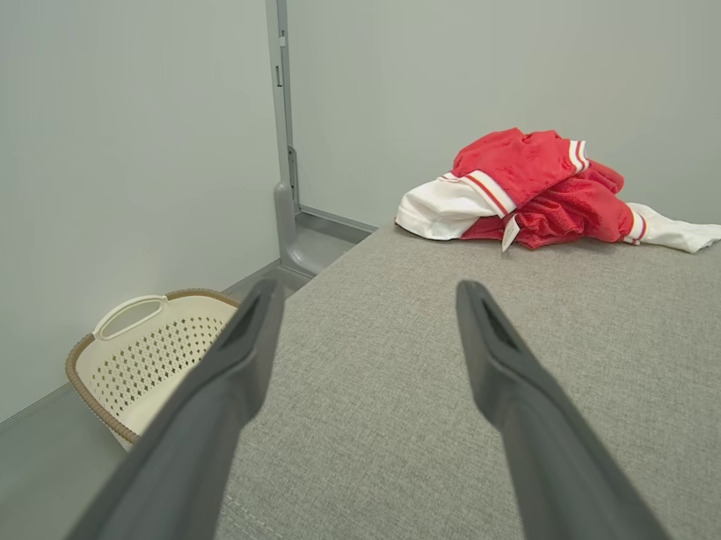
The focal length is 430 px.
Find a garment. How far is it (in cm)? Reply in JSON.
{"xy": [522, 192], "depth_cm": 38.1}
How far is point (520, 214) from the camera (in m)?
0.399
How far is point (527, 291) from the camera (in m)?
0.344
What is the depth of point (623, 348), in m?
0.285
